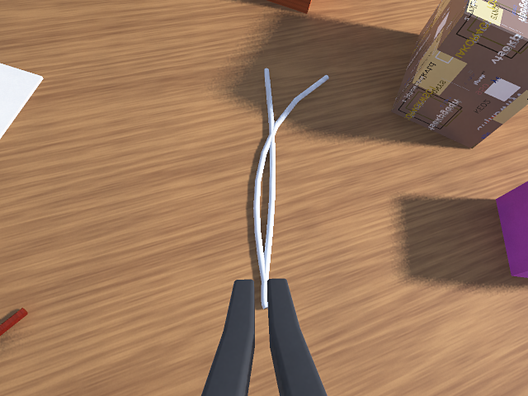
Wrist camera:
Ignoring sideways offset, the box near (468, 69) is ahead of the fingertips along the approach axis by 127 millimetres.
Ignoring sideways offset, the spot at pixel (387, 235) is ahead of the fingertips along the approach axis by 97 millimetres.
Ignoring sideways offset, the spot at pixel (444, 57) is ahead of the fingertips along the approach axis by 131 millimetres.
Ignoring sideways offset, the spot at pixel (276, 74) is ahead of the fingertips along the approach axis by 182 millimetres.
